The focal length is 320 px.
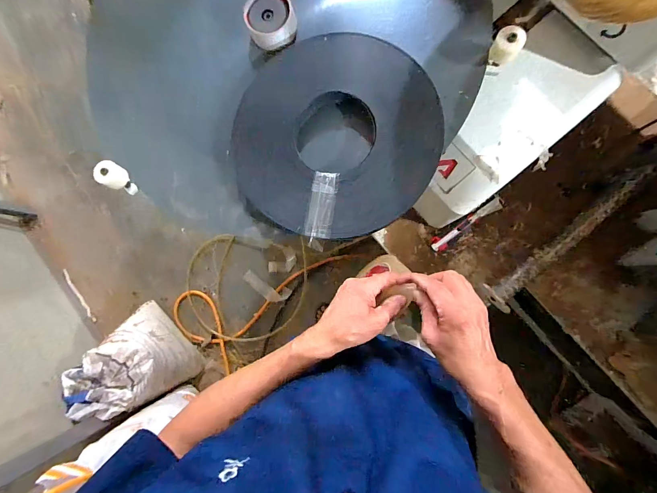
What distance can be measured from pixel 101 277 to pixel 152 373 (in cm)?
69.1

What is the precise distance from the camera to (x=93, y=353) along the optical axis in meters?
1.283

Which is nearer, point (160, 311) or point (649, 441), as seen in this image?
point (649, 441)

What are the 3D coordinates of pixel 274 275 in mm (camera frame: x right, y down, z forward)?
(-269, 143, 1550)

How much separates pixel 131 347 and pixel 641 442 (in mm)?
1894

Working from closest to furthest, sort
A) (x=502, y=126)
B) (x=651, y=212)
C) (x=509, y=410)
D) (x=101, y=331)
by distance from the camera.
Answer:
(x=509, y=410)
(x=502, y=126)
(x=651, y=212)
(x=101, y=331)

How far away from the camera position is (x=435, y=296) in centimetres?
36.2

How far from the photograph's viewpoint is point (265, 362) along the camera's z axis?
1.317ft

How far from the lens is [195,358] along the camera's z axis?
1.474m

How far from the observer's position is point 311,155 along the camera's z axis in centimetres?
53.5

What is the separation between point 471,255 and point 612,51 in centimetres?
46.2

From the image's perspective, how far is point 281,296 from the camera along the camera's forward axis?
5.090 ft

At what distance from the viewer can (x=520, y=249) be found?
2.600 feet

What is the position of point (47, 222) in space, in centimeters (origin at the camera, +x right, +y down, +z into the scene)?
(-140.5, -11.8, 157.3)

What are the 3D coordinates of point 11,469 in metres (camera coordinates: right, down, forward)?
(-0.985, 0.691, 0.977)

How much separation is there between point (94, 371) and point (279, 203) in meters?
1.301

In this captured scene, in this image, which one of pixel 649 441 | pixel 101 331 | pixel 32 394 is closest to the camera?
pixel 649 441

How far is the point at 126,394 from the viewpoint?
1253 mm

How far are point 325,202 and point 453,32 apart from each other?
0.362 meters

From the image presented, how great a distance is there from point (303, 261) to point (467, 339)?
1.192 meters

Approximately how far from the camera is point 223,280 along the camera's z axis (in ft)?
5.101

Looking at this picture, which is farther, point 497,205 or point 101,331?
point 101,331
